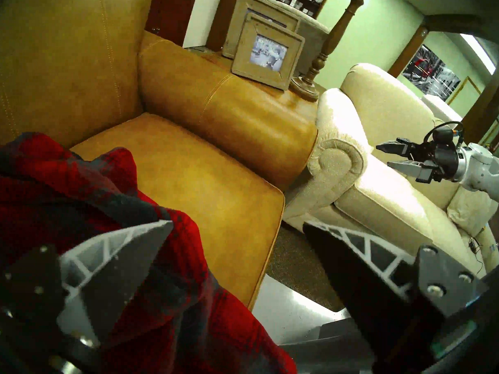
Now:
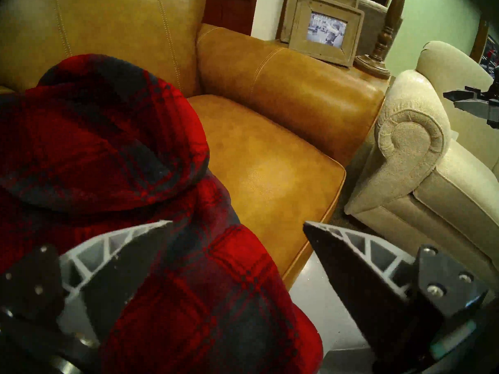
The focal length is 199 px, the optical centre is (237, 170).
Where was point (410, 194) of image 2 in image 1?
[331, 204]
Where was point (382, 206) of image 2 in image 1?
[308, 212]
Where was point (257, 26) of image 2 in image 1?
[192, 25]
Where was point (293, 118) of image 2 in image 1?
[240, 150]
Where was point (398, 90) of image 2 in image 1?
[326, 118]
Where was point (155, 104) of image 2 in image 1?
[171, 238]
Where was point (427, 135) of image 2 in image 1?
[349, 160]
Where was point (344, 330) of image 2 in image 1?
[289, 326]
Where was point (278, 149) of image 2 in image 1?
[230, 185]
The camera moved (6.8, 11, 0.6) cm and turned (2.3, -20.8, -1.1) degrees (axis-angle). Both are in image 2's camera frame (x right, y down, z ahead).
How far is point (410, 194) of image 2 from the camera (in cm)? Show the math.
Match in image 1: (331, 204)
Lens distortion: too large to triangulate
Estimated depth ≈ 69.1 cm
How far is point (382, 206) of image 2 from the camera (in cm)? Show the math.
Match in image 1: (308, 212)
Lens distortion: too large to triangulate
Estimated depth ≈ 78.0 cm
